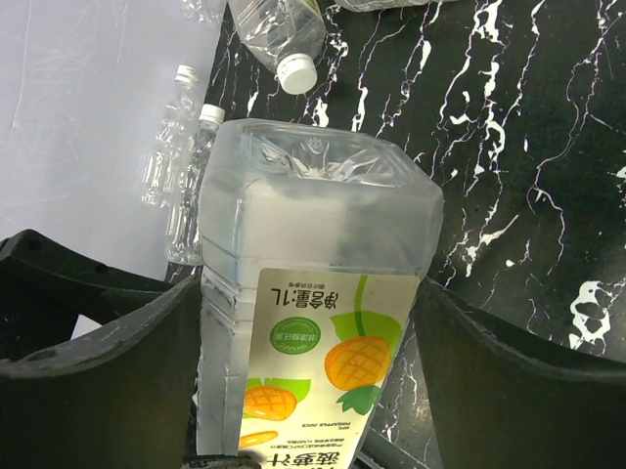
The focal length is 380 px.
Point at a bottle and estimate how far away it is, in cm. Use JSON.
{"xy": [183, 249], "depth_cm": 58.4}
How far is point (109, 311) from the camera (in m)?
0.205
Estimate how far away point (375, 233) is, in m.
0.119
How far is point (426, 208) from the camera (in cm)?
12.2
